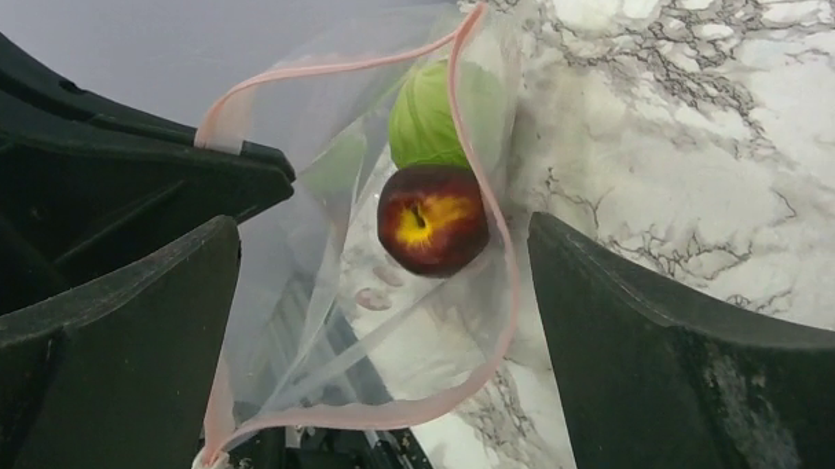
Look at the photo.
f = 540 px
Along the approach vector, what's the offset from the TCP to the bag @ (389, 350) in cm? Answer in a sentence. Along where the gripper points, the separation between its tips and the bag is 8.6 cm.
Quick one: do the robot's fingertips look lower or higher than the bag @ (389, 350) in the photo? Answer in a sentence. The robot's fingertips are higher in the photo.
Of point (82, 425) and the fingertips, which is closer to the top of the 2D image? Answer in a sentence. The fingertips are nearer the top of the 2D image than point (82, 425).
